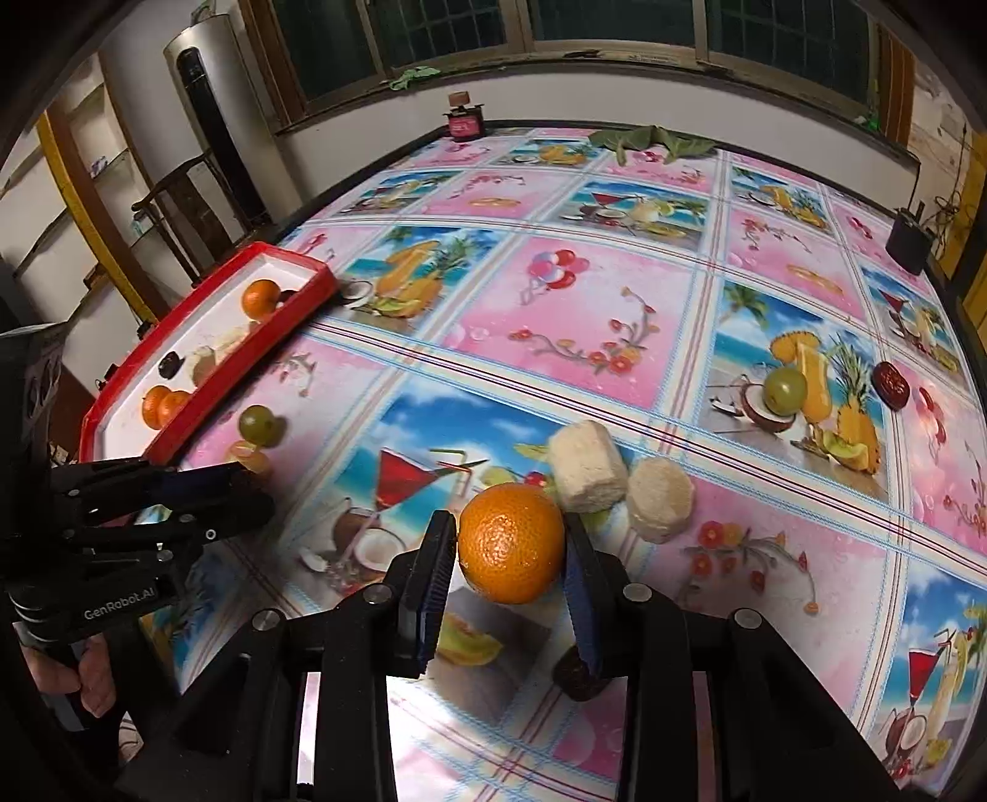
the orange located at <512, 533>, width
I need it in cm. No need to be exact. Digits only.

3

